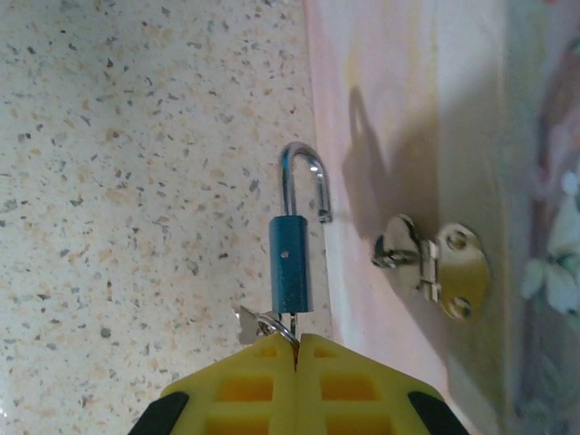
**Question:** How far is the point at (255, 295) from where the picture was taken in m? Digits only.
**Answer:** 0.143

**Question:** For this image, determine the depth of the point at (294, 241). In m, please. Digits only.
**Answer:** 0.088

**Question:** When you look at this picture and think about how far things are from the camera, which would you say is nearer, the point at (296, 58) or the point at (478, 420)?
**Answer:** point at (478, 420)

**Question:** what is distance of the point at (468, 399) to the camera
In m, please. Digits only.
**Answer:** 0.086

